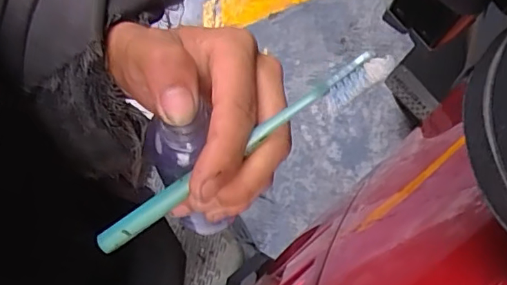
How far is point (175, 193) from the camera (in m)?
0.25
